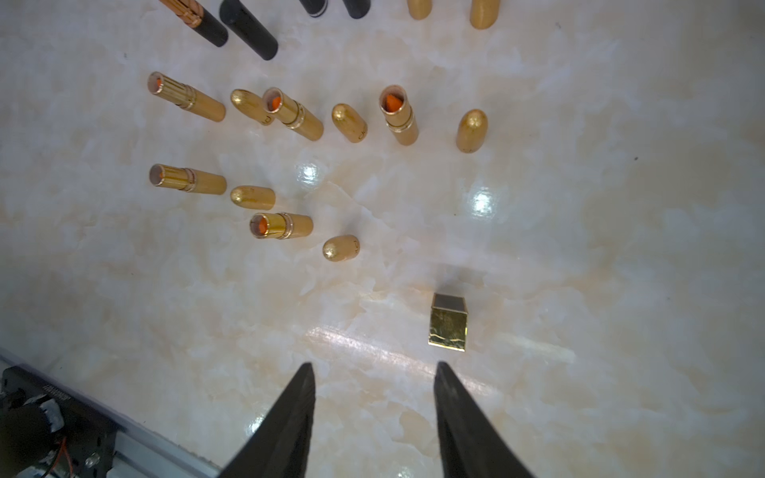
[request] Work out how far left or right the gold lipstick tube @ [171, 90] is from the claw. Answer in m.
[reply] Roughly 0.161 metres to the left for the gold lipstick tube @ [171, 90].
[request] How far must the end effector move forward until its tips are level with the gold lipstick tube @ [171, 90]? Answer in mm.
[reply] It's 170 millimetres.
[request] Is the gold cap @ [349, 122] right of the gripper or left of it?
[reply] Left!
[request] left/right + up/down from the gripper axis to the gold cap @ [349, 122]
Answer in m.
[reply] In the gripper's frame, pointing the fingers straight at the gold cap @ [349, 122] calls for a shift of 0.019 metres to the left and 0.066 metres up.
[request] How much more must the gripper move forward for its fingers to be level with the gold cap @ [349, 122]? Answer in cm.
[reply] I'd say 14.2 centimetres.
